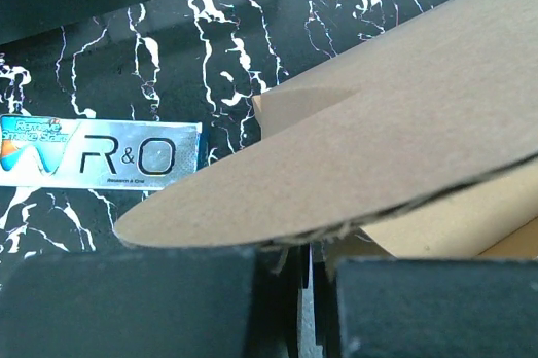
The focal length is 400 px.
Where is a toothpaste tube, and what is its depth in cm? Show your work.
Pixel: (32, 151)
Opposite edges: (91, 188), (93, 119)
Span in the image = sqrt((93 - 91)^2 + (188 - 119)^2) = 69 px
Physical span ≈ 4.6 cm
Depth = focal length * physical span / span in the image = 400 * 4.6 / 69 = 26.7 cm
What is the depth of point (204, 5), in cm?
33.6
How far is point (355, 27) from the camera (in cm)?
34.8
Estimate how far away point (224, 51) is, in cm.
33.0
